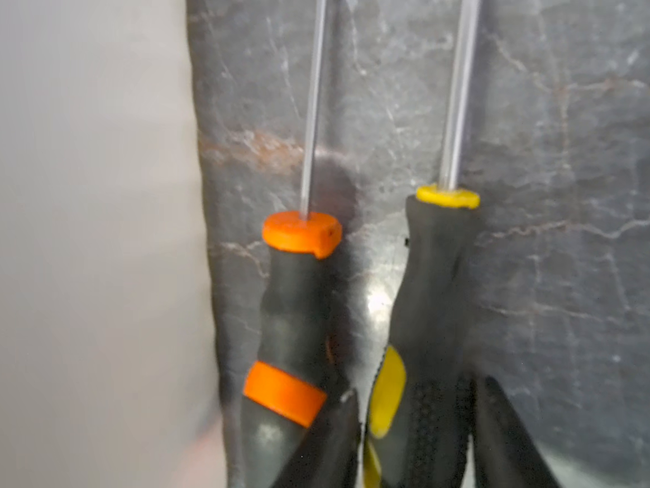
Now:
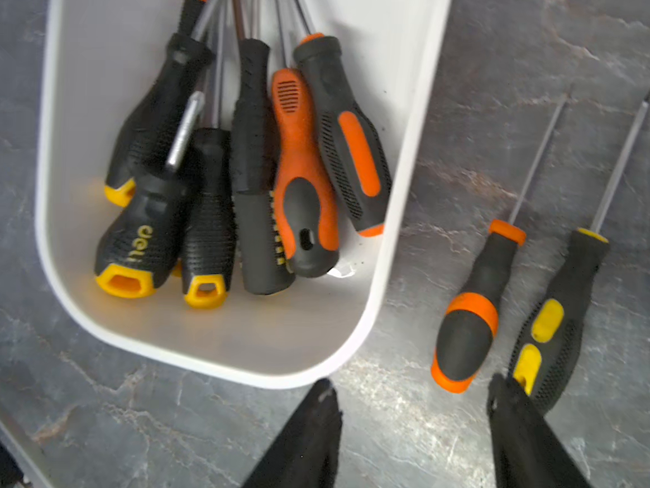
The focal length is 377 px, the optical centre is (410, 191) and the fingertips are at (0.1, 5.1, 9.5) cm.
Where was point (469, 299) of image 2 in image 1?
[256, 377]
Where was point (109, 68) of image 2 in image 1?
out of view
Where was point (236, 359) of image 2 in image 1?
out of view
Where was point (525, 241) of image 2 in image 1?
[346, 237]
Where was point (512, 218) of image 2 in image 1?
[304, 205]
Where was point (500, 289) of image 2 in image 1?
[312, 342]
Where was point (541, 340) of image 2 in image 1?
[377, 434]
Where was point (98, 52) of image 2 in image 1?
out of view
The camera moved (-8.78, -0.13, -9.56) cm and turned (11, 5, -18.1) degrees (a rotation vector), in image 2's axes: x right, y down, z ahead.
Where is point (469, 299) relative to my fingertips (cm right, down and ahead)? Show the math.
Match in image 1: (256, 377)
Lens distortion: small
Without the rotation = (256, 377) rotated by (-11, -5, 18.1) degrees = (124, 413)
Disparity in x = 124 - 469 = -345 px
Pixels from centre = 124 - 410 = -286 px
Depth = (focal length · move right - pixels from centre · move ahead) / disparity = (377 · (-8.78) - (-286) · (-9.56)) / (-345) = (-3310.06 - 2734.16) / (-345) = -6044.22 / (-345) = 17.5 cm
Right of the camera ≈ 2.8 cm
Down from the camera ≈ 4.7 cm
From the fingertips = (right, down, depth) - fingertips = (2.8, 4.7, 17.5) - (0.1, 5.1, 9.5) = (2.7, -0.4, 8.0) cm
Would the fingertips close on that exact spot? no
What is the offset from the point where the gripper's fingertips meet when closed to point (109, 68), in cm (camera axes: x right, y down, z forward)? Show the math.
Match in image 1: out of view, so can't triangulate
Depth by eye ≈ 17.5 cm
Right of the camera ≈ -14.1 cm
Down from the camera ≈ -5.3 cm
From the fingertips = (right, down, depth) - fingertips = (-14.1, -5.3, 17.5) - (0.1, 5.1, 9.5) = (-14.2, -10.4, 8.0) cm
Would the fingertips close on that exact spot? no
